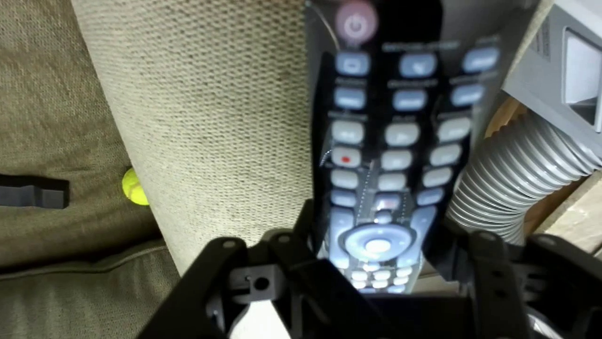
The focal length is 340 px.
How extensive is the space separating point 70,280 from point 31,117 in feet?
0.817

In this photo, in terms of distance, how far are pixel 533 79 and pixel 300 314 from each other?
17.48 inches

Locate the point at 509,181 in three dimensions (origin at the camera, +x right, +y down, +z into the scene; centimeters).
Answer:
(32.5, 1.4, 54.4)

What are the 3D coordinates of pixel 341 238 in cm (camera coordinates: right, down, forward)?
(1.4, 2.5, 12.8)

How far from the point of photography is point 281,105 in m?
0.168

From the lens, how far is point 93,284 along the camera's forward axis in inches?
20.03

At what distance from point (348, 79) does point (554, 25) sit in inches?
12.87

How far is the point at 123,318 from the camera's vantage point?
48.4 centimetres

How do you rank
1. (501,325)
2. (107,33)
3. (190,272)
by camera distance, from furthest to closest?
(107,33) → (190,272) → (501,325)

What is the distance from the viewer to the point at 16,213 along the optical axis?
0.479 m

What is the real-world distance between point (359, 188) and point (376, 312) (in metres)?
0.040

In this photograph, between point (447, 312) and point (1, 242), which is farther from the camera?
point (1, 242)

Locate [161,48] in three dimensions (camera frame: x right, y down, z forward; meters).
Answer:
(-0.069, -0.060, 0.169)

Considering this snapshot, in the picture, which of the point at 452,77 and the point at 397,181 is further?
the point at 397,181

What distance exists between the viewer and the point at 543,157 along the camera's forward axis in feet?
1.634

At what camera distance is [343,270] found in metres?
0.143

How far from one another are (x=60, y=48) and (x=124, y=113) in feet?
0.753

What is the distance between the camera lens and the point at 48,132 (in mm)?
428

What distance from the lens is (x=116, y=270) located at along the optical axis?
1.731 ft

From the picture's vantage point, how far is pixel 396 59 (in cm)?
7.8

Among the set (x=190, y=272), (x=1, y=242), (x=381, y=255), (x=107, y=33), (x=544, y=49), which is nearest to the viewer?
(x=190, y=272)

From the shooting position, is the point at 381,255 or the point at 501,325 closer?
the point at 501,325

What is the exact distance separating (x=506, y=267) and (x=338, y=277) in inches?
1.92
